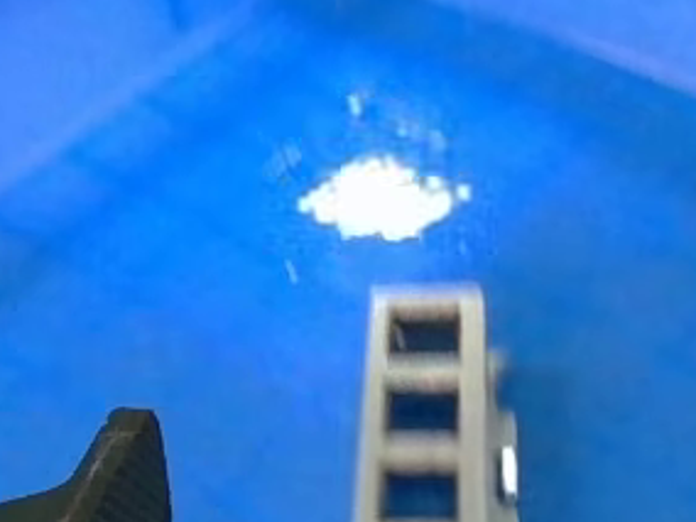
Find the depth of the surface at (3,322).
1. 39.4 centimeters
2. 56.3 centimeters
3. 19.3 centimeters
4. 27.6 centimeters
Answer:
4.
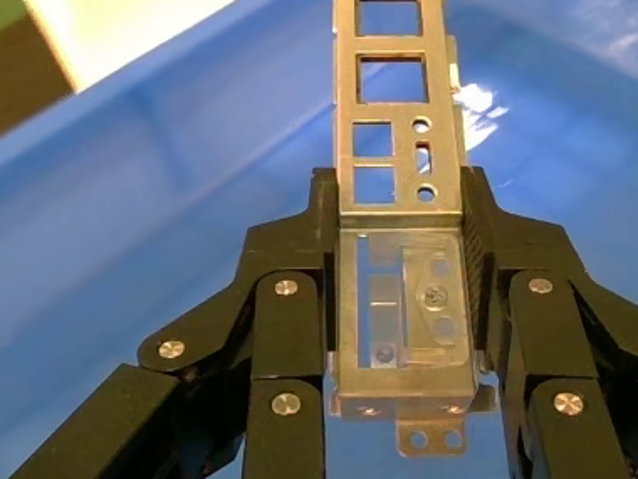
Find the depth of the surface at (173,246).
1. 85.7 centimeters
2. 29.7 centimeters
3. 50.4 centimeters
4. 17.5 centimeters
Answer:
2.
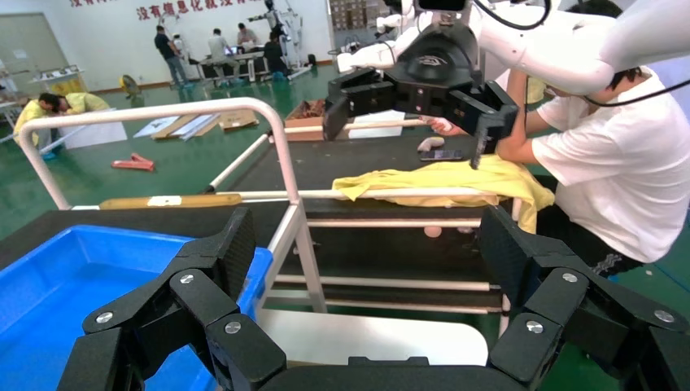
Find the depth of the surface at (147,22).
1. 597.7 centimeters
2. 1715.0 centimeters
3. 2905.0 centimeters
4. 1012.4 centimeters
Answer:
1.
